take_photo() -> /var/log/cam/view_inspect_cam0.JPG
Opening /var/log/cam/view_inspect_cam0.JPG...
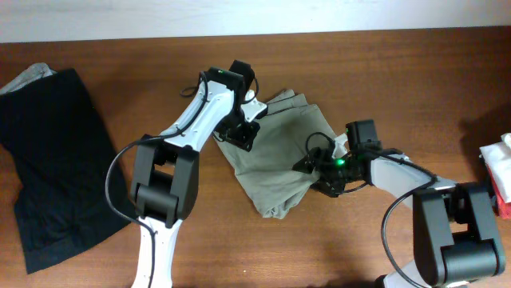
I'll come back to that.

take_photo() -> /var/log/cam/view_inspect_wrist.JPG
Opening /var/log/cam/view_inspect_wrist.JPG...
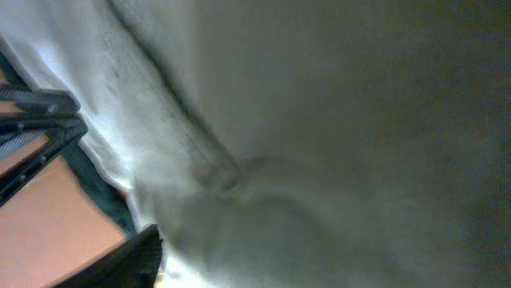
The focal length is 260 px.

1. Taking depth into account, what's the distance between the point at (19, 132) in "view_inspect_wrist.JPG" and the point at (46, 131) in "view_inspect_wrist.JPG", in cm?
About 1.4 cm
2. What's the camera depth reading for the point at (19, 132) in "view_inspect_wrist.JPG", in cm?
About 16.1 cm
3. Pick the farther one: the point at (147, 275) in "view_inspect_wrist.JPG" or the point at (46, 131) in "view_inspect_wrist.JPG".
The point at (46, 131) in "view_inspect_wrist.JPG"
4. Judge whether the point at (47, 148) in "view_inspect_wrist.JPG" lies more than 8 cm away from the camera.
Yes
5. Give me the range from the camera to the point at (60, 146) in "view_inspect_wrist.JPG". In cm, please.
About 17.7 cm
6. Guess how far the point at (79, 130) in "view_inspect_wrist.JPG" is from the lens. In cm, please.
About 18.7 cm
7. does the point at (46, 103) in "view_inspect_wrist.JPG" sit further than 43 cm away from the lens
No
